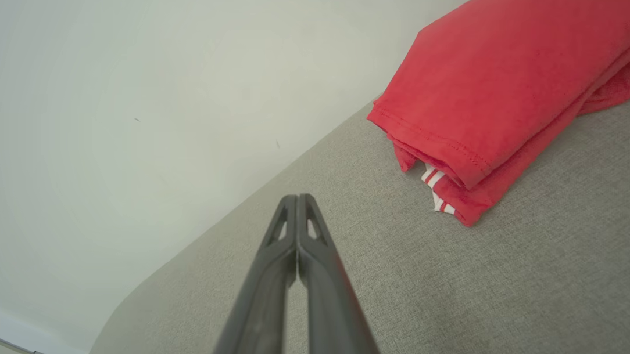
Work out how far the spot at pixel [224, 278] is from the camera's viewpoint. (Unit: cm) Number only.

35.5

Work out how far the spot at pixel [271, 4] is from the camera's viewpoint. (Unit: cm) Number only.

52.5

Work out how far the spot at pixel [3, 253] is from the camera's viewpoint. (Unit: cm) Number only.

74.7

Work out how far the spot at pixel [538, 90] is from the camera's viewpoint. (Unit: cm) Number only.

19.3

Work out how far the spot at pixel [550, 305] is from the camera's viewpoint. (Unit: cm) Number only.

14.6

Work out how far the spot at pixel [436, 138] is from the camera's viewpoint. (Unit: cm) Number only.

21.2

